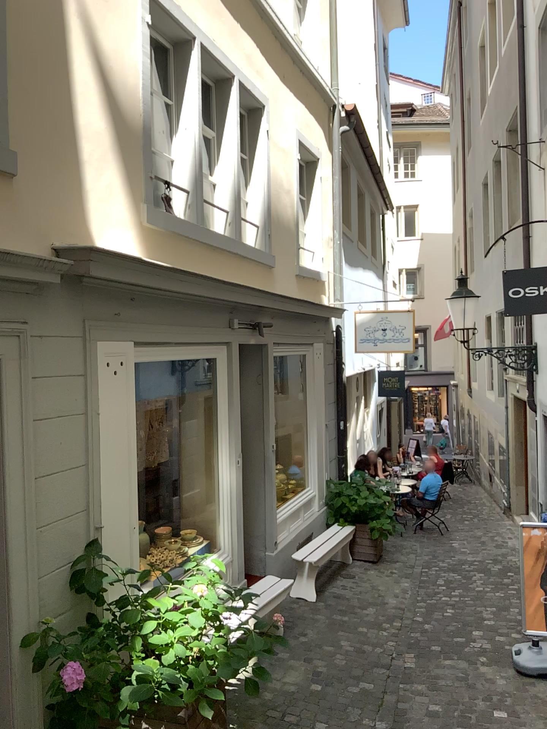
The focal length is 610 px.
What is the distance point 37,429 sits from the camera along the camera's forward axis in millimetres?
3227

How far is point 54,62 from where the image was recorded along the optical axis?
3.38m

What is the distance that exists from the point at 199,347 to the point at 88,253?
1.64 metres

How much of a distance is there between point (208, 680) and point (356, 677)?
1.93 metres

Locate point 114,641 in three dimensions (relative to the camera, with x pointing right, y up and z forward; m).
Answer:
(-0.85, -1.47, 3.21)

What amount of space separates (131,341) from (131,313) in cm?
19

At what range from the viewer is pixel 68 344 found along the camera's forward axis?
3.47 m

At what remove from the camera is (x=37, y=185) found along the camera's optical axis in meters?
3.26

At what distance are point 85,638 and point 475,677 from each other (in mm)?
3009

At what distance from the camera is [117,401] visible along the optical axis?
3.94 metres

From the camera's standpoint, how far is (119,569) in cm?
361

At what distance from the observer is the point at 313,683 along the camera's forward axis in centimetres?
450

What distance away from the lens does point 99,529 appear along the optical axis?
3.76 metres

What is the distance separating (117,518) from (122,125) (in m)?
2.59

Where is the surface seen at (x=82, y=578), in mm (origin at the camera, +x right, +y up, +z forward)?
(-1084, -1218, 3430)

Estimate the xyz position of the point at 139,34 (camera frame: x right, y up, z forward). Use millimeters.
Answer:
(-936, 2277, 4215)

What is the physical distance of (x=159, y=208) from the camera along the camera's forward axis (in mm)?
4473
